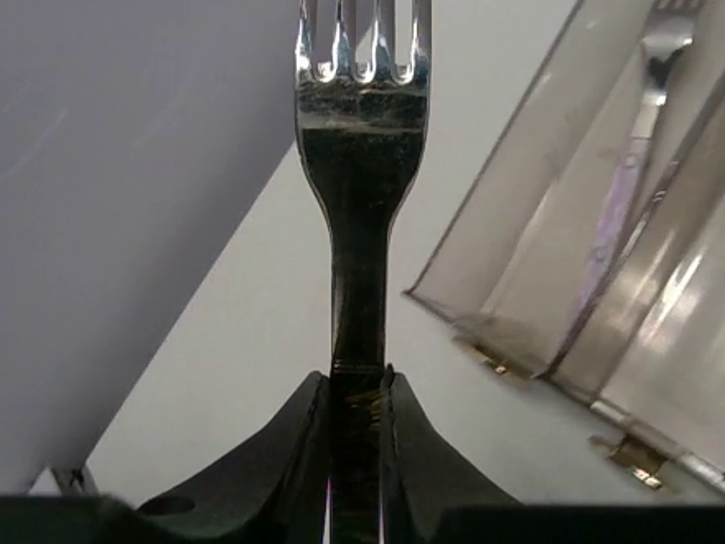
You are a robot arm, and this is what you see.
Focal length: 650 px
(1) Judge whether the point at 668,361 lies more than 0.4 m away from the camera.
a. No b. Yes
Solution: a. No
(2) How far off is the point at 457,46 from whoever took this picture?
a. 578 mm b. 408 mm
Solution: b. 408 mm
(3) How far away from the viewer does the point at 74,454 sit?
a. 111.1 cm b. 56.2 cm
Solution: b. 56.2 cm
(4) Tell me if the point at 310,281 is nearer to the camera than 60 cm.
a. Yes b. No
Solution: a. Yes
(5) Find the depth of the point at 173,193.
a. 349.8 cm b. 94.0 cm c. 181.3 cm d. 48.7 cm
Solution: d. 48.7 cm
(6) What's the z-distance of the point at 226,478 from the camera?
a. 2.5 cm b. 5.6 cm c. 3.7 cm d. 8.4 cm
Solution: d. 8.4 cm
